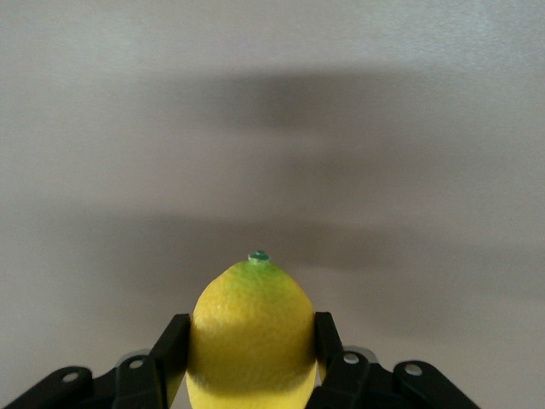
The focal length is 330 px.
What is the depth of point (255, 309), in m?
0.134
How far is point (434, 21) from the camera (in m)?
0.159
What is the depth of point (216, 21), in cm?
18.8
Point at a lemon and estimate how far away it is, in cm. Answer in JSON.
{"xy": [252, 360], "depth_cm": 12.8}
